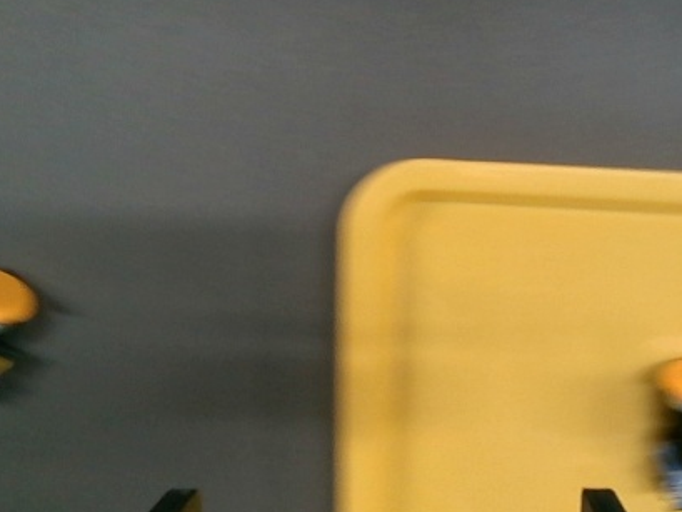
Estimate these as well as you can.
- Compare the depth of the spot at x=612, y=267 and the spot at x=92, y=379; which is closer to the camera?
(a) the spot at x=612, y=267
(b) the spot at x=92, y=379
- a
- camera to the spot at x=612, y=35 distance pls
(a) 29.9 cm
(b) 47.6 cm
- a
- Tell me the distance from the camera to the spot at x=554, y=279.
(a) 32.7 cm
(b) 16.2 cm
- a
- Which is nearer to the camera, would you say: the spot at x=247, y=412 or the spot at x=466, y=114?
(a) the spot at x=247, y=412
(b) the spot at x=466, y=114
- b
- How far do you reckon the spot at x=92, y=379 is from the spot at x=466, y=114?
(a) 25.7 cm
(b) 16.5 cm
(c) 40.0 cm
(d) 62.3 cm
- a
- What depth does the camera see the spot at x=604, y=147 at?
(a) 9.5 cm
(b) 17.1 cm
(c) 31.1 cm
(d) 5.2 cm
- c
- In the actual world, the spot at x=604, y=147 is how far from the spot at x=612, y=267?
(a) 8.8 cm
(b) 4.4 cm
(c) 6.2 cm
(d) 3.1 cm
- c
